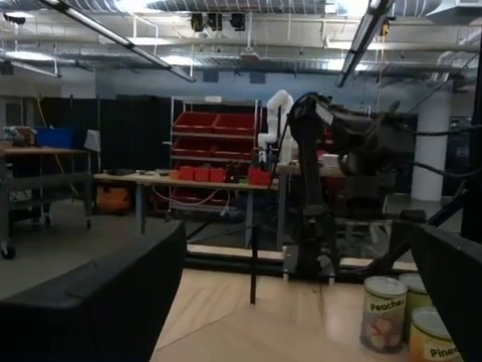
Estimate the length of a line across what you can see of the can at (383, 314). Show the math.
True span ≈ 6.3 cm
Opposite edges: (363, 313), (404, 316)
Span in the image = sqrt((404 - 363)^2 + (316 - 313)^2) = 41 px
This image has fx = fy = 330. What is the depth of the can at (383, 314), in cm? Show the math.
Depth = focal length * true span / span in the image = 330 * 6.3 / 41 = 50.7 cm
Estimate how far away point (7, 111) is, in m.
4.774
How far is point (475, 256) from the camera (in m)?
0.081
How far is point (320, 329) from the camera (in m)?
0.571
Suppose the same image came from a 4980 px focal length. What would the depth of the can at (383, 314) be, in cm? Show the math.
Depth = focal length * true span / span in the image = 4980 * 6.3 / 41 = 765.2 cm
